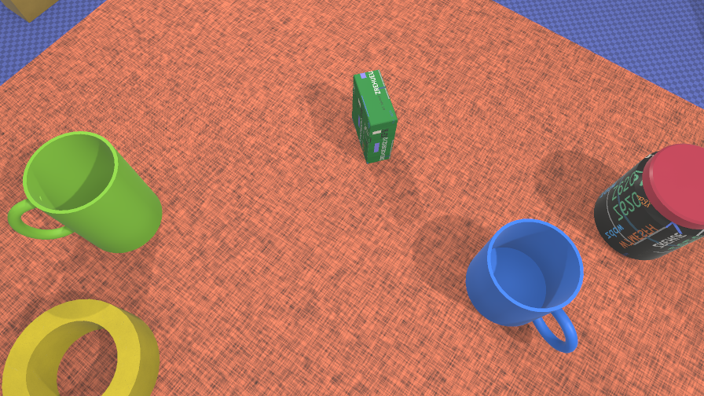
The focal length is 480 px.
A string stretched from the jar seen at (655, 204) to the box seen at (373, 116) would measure 26.9 centimetres.
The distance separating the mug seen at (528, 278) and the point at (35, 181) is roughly 47.5 centimetres.
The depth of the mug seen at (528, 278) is 49.6 centimetres.
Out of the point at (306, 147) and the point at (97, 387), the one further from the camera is the point at (306, 147).
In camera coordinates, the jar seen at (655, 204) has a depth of 43.1 centimetres.
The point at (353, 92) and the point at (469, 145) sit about 15.1 centimetres from each other.
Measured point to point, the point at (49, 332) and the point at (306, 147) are 30.8 centimetres apart.
